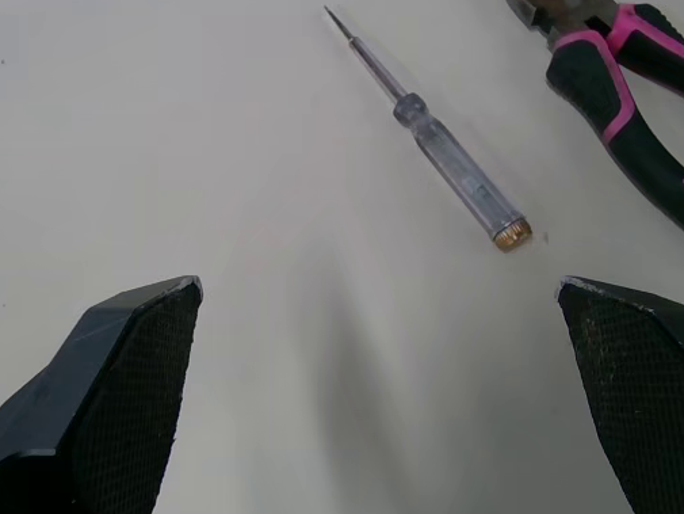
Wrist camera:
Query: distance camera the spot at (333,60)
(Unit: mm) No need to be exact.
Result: 211 millimeters
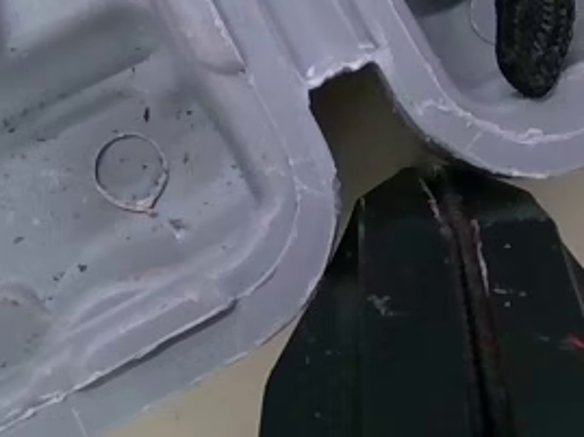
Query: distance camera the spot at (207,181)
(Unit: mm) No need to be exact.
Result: 93 millimeters
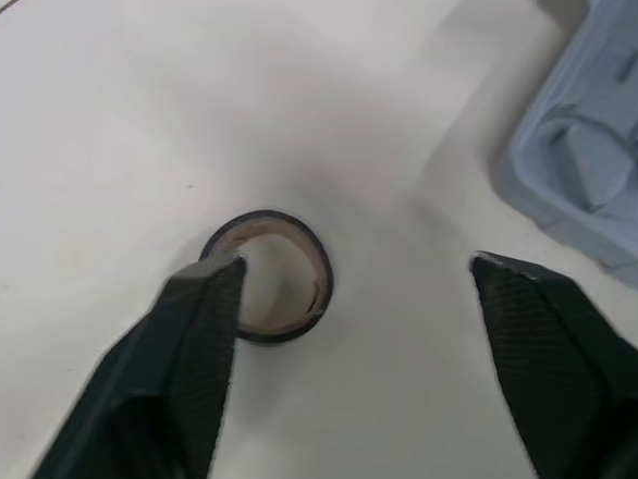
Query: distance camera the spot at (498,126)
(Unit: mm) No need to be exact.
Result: 154 millimeters
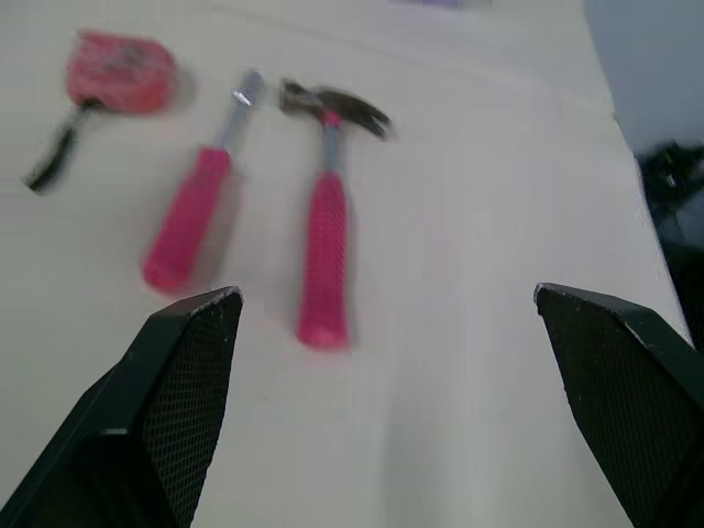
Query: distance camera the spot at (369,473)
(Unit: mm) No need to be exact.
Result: 174 millimeters
